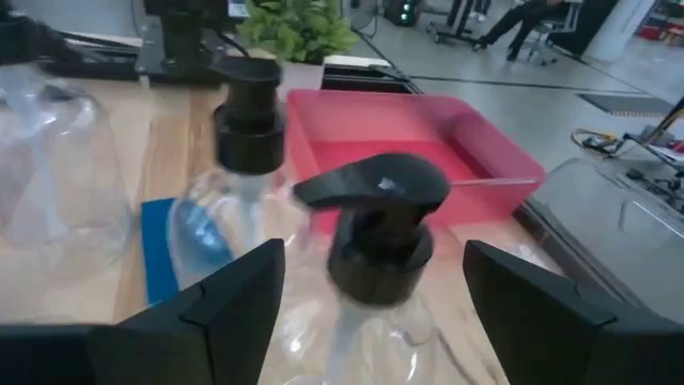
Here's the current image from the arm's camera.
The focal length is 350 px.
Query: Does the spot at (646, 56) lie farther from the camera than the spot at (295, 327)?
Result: yep
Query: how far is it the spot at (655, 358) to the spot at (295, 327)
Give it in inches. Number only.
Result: 9.7
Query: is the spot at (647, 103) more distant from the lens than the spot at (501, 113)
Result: yep
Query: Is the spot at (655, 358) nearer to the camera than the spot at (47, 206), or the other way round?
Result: spot at (655, 358)
